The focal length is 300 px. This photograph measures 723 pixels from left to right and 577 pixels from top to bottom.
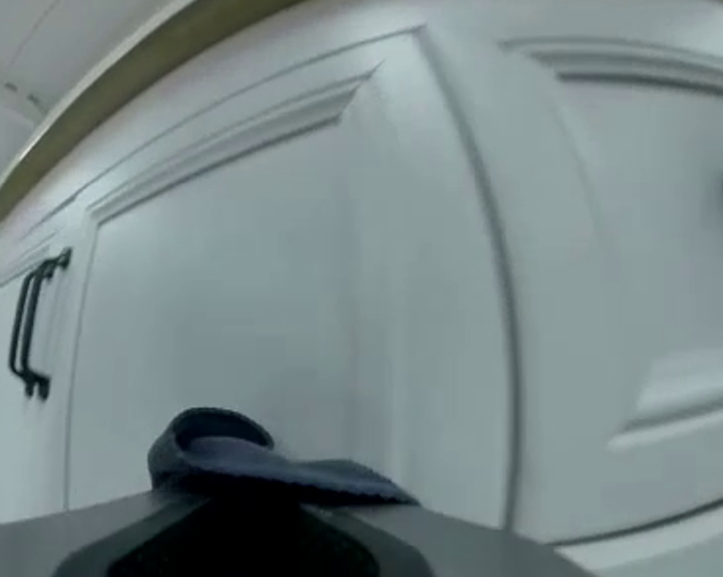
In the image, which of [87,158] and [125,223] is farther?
[87,158]

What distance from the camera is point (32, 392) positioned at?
0.13 meters

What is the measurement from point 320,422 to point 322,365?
0.81 inches

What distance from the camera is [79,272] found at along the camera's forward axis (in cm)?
15.1

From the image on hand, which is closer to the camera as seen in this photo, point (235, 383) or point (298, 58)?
point (235, 383)

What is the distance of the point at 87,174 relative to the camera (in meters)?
0.19

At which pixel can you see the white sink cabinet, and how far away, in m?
(272, 255), 0.124 m

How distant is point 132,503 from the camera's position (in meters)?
0.05

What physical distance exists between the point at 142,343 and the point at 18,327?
5.84 inches

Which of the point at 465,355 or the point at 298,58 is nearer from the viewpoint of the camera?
the point at 465,355

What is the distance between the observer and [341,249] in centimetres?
11.9

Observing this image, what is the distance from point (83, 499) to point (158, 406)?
95 mm

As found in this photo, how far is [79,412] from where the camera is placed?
117 mm

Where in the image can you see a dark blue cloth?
[257,461]

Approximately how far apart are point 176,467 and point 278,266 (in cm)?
8.7

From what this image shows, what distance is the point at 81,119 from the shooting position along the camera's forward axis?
0.20 m

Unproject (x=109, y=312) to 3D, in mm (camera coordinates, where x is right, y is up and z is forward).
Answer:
(-149, -11, 136)

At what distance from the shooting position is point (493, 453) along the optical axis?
8.8 centimetres

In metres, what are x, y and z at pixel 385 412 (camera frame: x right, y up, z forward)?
(0.009, -0.041, 0.097)
